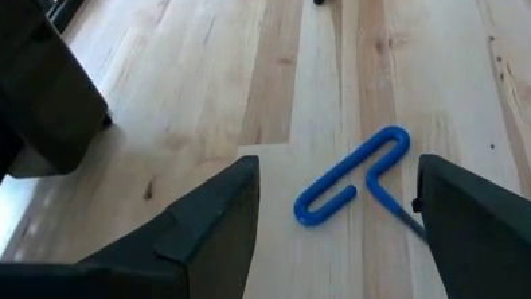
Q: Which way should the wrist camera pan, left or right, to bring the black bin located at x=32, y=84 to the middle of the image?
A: Left.
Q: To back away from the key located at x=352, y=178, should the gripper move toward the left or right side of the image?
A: Left.
